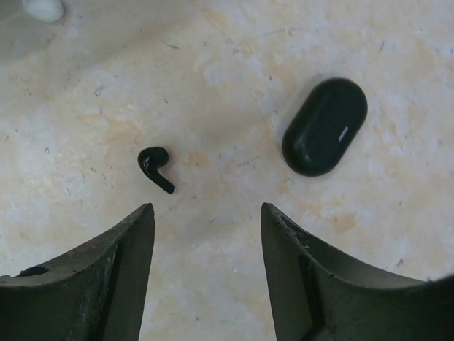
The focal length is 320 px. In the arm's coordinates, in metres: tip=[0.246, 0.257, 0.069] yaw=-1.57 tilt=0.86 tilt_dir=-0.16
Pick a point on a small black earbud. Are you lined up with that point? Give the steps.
Small black earbud: at (155, 155)
Spot straight below the gripper: (193, 197)
Error right in the image ≈ -0.024 m
Error up in the image ≈ 0.027 m
Image right, in the arm's axes = (cos(yaw), sin(yaw)) = (cos(-1.57), sin(-1.57)) = (0.001, -1.000)
Image up, in the arm's axes = (-sin(yaw), cos(yaw)) = (1.000, 0.001)
Move = error right × image right + error up × image up = -0.024 × (0.001, -1.000) + 0.027 × (1.000, 0.001) = (0.027, 0.024) m
Target = tip + move = (0.246, 0.257) + (0.027, 0.024) = (0.273, 0.281) m
Length of the move = √(0.027² + 0.024²) = 0.036 m
Lined up (within 0.02 m)? 0.036 ≥ 0.02, so no
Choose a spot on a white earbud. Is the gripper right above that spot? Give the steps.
White earbud: at (42, 5)
Spot straight below the gripper: (193, 197)
Error right in the image ≈ -0.085 m
Error up in the image ≈ 0.107 m
Image right, in the arm's axes = (cos(yaw), sin(yaw)) = (cos(-1.57), sin(-1.57)) = (0.001, -1.000)
Image up, in the arm's axes = (-sin(yaw), cos(yaw)) = (1.000, 0.001)
Move = error right × image right + error up × image up = -0.085 × (0.001, -1.000) + 0.107 × (1.000, 0.001) = (0.107, 0.085) m
Target = tip + move = (0.246, 0.257) + (0.107, 0.085) = (0.353, 0.342) m
Length of the move = √(0.107² + 0.085²) = 0.137 m
Lined up (within 0.02 m)? 0.137 ≥ 0.02, so no
